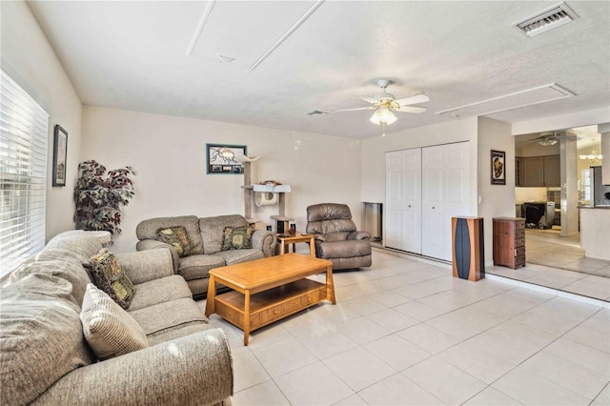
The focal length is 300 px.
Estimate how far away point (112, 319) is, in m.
1.241
